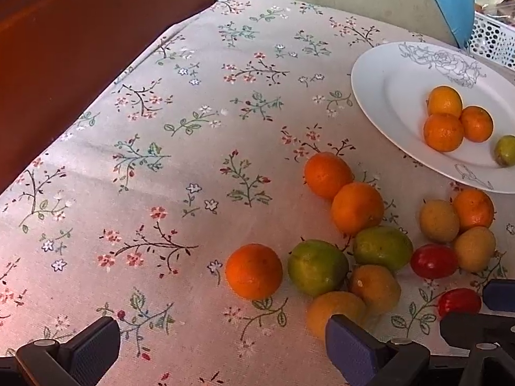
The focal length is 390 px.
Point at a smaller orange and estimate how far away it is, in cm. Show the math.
Pixel: (326, 172)
Edge pixels: (310, 188), (342, 159)
Apparent size = √((342 − 310)² + (188 − 159)²) = 43 px
Real size ≈ 2.8 cm
Distance from the camera = focal length × real size / apparent size = 390 × 2.8 / 43 = 25.4 cm
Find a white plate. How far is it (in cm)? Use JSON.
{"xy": [393, 77], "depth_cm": 32.1}
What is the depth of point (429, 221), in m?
0.218
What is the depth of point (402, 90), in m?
0.313
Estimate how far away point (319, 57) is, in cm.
35.3
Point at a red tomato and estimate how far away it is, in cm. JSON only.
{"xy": [434, 262], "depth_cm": 20.3}
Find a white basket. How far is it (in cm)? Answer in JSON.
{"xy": [504, 44], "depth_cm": 92.1}
